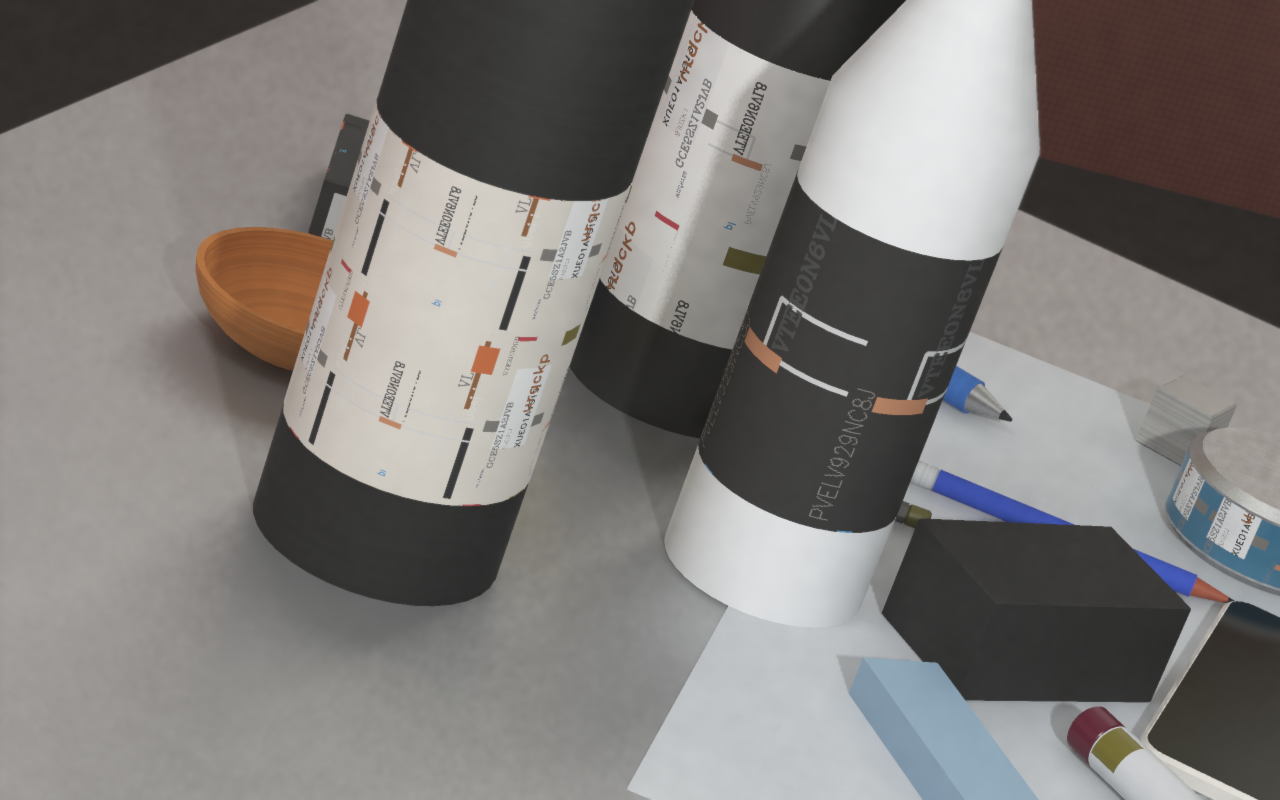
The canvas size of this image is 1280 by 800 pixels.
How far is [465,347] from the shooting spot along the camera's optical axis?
1164 millimetres

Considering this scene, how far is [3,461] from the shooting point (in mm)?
1208

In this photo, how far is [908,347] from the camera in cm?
123.4

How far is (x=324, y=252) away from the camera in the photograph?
1.38 metres

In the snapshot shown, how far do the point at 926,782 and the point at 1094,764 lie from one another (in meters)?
0.08

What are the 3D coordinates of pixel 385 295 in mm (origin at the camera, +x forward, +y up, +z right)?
(1164, 34, -82)

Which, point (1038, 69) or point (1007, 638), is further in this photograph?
point (1038, 69)

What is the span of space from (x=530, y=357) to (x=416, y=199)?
67 millimetres

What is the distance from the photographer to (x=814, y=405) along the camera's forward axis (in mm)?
1243

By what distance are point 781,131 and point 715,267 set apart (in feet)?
0.20

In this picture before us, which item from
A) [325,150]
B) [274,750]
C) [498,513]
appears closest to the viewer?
[274,750]

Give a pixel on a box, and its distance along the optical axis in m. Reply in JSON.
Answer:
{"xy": [1035, 611], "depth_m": 1.262}

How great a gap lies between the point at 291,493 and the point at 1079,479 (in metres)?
0.40

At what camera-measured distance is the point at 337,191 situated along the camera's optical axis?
1441mm

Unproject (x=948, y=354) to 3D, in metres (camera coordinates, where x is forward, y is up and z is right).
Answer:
(1.248, 0.016, 0.107)

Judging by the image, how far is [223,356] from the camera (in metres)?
1.33

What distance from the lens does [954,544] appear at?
1.28m

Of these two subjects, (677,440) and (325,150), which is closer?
(677,440)
